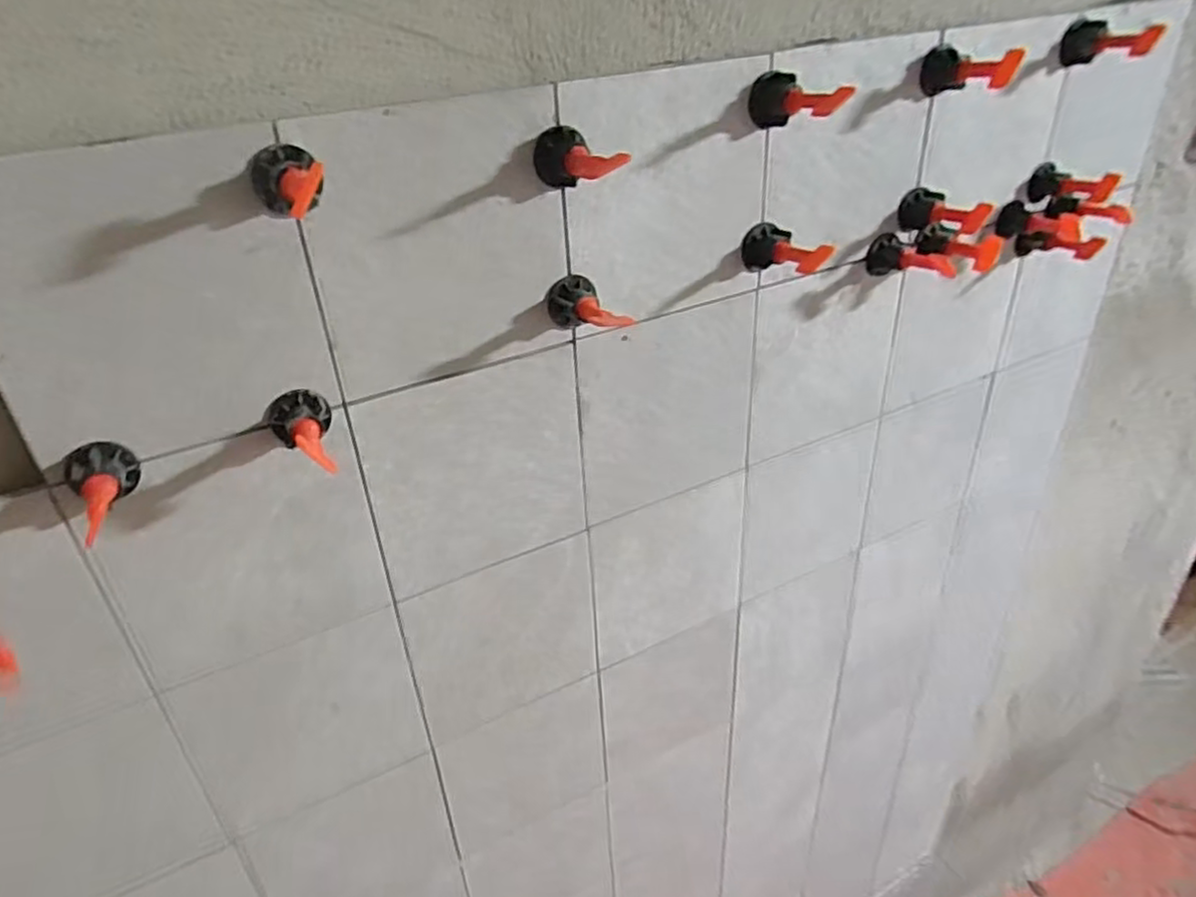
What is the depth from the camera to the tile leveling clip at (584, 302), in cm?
41.7
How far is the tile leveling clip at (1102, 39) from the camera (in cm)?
52.4
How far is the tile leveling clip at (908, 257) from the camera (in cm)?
51.6
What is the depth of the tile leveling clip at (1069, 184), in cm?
57.9
